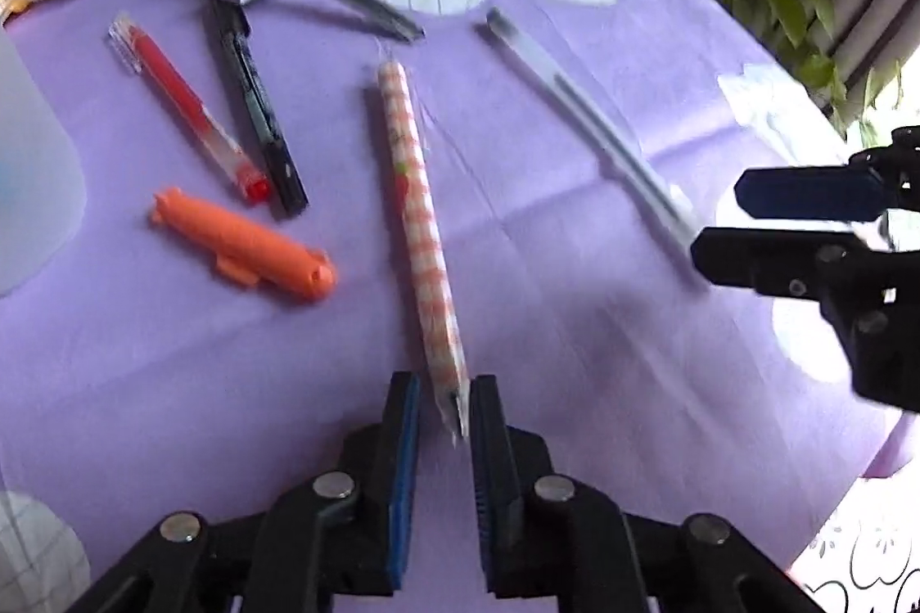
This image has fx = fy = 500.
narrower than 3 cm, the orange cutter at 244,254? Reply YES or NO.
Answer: YES
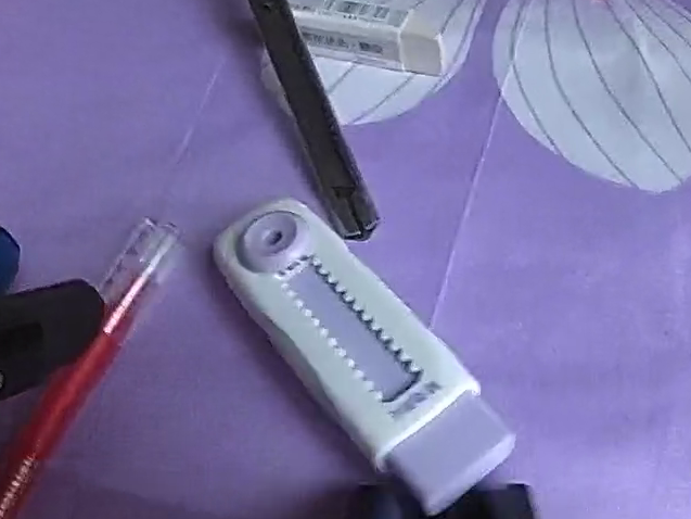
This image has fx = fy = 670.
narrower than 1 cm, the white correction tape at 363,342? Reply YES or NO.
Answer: NO
